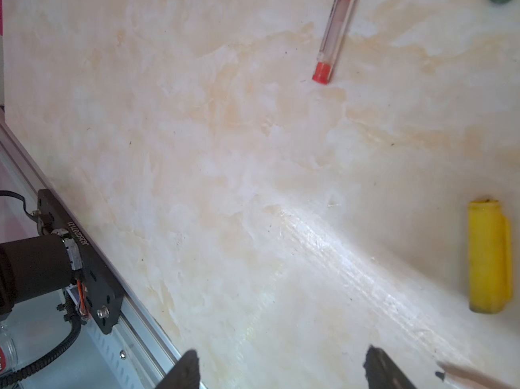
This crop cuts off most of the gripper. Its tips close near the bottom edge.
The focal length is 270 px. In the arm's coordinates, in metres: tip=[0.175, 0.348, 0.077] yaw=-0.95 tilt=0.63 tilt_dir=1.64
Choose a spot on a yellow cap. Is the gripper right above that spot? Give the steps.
Yellow cap: pixel (487, 256)
Going straight down, the gripper lands at: (343, 295)
Offset right in the image ≈ 0.061 m
Offset up in the image ≈ 0.034 m
Image right, in the arm's axes = (cos(yaw), sin(yaw)) = (cos(-0.95), sin(-0.95)) = (0.582, -0.813)
Image up, in the arm's axes = (-sin(yaw), cos(yaw)) = (0.813, 0.582)
Move = offset right × image right + offset up × image up = 0.061 × (0.582, -0.813) + 0.034 × (0.813, 0.582) = (0.063, -0.030) m
New position = tip + move = (0.175, 0.348) + (0.063, -0.030) = (0.238, 0.318) m
Length of the move = √(0.063² + (-0.030)²) = 0.070 m
Lined up (within 0.02 m)? 0.070 ≥ 0.02, so no
